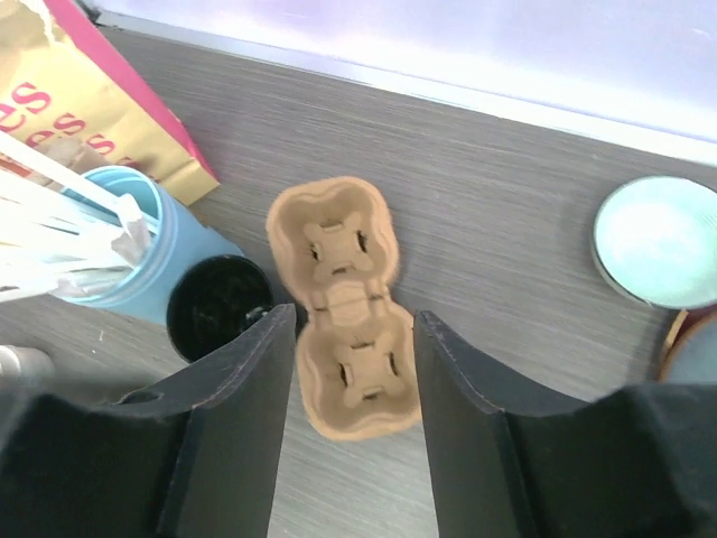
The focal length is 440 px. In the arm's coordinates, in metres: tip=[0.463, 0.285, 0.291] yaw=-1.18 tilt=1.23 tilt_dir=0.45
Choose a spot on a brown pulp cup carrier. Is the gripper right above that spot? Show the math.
Brown pulp cup carrier: at (332, 238)
Where the gripper would land: (404, 386)
Error right in the image ~ -0.062 m
Error up in the image ~ 0.133 m
Image right, in the arm's axes = (cos(yaw), sin(yaw)) = (cos(-1.18), sin(-1.18)) = (0.381, -0.925)
Image up, in the arm's axes = (-sin(yaw), cos(yaw)) = (0.925, 0.381)
Move = error right * image right + error up * image up = -0.062 * (0.381, -0.925) + 0.133 * (0.925, 0.381) = (0.099, 0.108) m
Goal = tip + move = (0.463, 0.285) + (0.099, 0.108) = (0.562, 0.393) m
Distance to move = sqrt(0.099**2 + 0.108**2) = 0.147 m
Lined up (within 0.02 m)? 0.147 >= 0.02, so no
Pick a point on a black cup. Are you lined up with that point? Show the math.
Black cup: at (222, 296)
Where the gripper would land: (404, 386)
Error right in the image ~ -0.150 m
Error up in the image ~ 0.072 m
Image right, in the arm's axes = (cos(yaw), sin(yaw)) = (cos(-1.18), sin(-1.18)) = (0.381, -0.925)
Image up, in the arm's axes = (-sin(yaw), cos(yaw)) = (0.925, 0.381)
Move = error right * image right + error up * image up = -0.150 * (0.381, -0.925) + 0.072 * (0.925, 0.381) = (0.009, 0.166) m
Goal = tip + move = (0.463, 0.285) + (0.009, 0.166) = (0.472, 0.451) m
Distance to move = sqrt(0.009**2 + 0.166**2) = 0.166 m
Lined up (within 0.02 m)? 0.166 >= 0.02, so no
